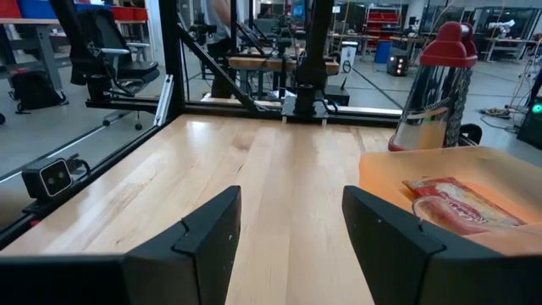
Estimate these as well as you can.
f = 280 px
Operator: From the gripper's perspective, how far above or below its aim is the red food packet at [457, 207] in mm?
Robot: 156 millimetres down.
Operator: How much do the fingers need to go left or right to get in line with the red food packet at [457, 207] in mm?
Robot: 258 millimetres right.
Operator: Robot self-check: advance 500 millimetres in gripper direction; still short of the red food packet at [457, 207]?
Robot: No.
